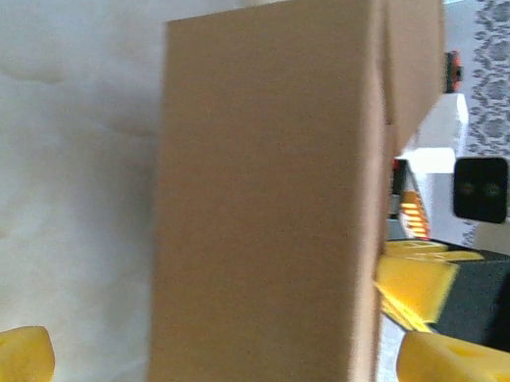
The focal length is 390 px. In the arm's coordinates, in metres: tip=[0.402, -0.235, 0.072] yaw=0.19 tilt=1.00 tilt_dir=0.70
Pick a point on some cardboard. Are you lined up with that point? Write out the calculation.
Cardboard: at (415, 23)
Going straight down, the gripper lands at: (89, 308)
Gap right in the picture ≈ 0.189 m
Gap up in the picture ≈ 0.145 m
Picture right, in the arm's axes = (cos(yaw), sin(yaw)) = (cos(0.19), sin(0.19)) = (0.982, 0.189)
Picture up, in the arm's axes = (-sin(yaw), cos(yaw)) = (-0.189, 0.982)
Move = gap right × picture right + gap up × picture up = 0.189 × (0.982, 0.189) + 0.145 × (-0.189, 0.982) = (0.158, 0.178) m
Target = tip + move = (0.402, -0.235) + (0.158, 0.178) = (0.560, -0.057) m
Length of the move = √(0.158² + 0.178²) = 0.238 m
Lined up (within 0.02 m)? 0.238 ≥ 0.02, so no
